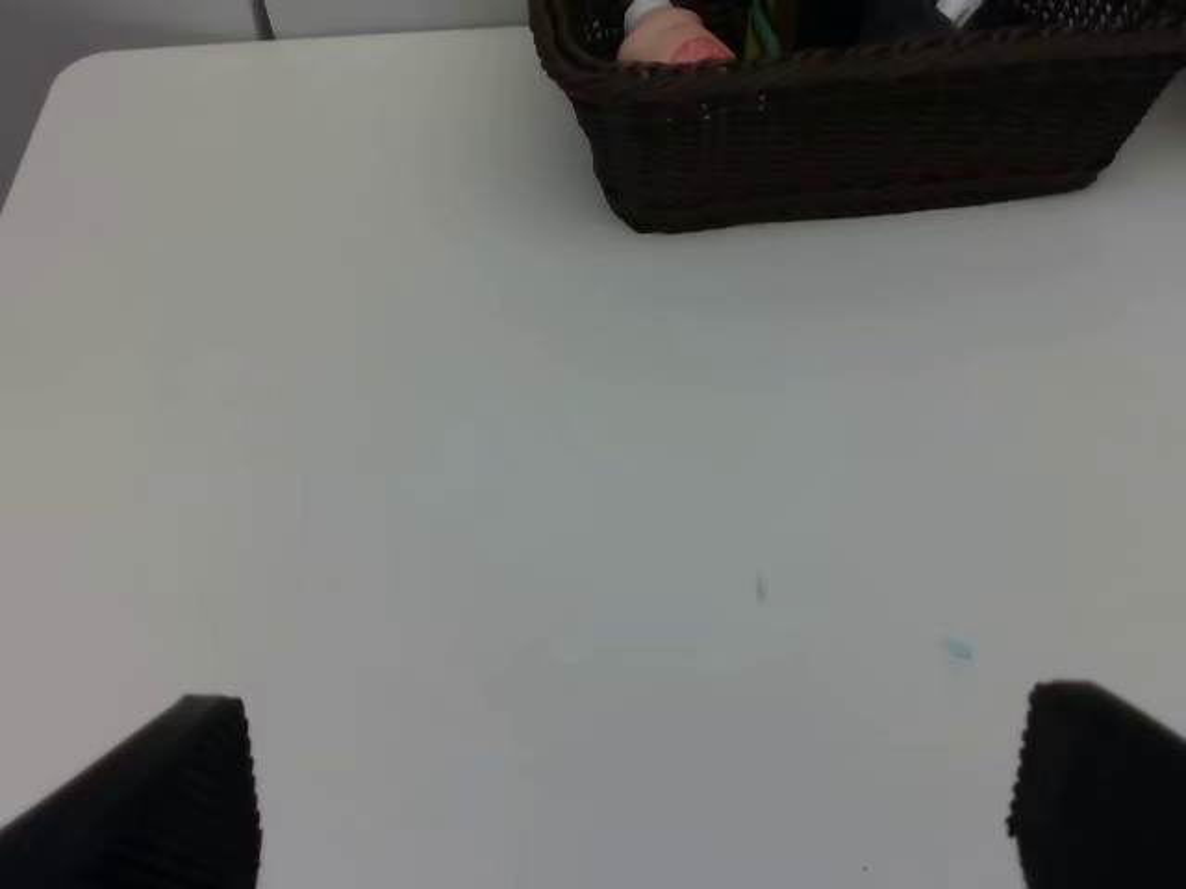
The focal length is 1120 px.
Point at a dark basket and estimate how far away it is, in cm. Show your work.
Pixel: (853, 130)
Endpoints: (577, 116), (1144, 116)
Apparent span = 1144 - 577 = 567 px
Actual span ≈ 23.9 cm
Distance = focal length * actual span / apparent span = 1120 * 23.9 / 567 = 47.2 cm
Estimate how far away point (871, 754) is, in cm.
36.7
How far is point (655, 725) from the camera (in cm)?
37.3
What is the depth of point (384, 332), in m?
0.48
